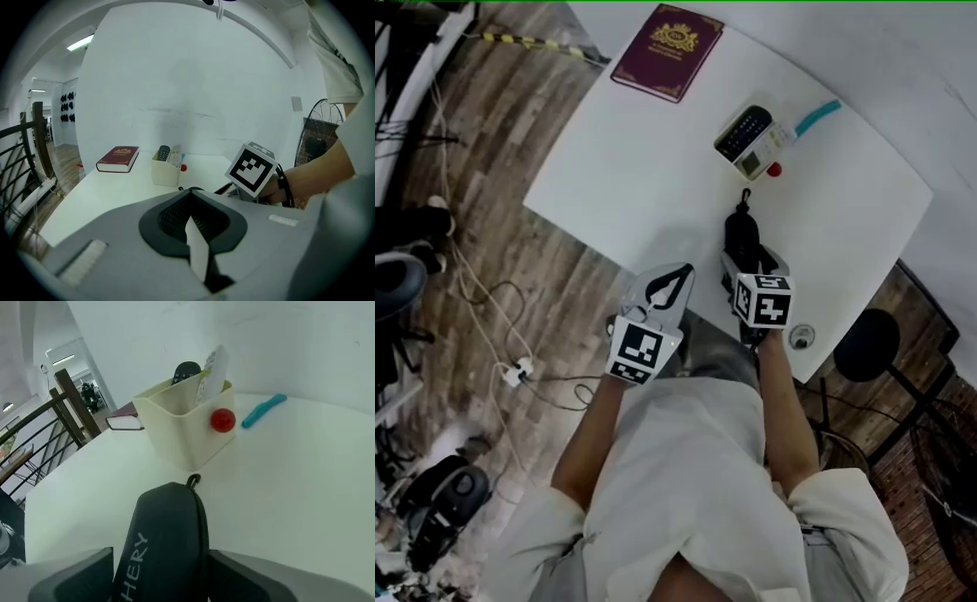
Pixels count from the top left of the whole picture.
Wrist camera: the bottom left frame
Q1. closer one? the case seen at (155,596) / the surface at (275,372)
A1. That's the case seen at (155,596).

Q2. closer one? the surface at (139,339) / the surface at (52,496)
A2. That's the surface at (52,496).

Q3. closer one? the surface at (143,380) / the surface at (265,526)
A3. That's the surface at (265,526).

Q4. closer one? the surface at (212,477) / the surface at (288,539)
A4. That's the surface at (288,539).

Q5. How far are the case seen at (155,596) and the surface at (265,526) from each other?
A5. It comes to 114mm.

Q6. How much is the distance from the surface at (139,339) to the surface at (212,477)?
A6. They're about 573mm apart.

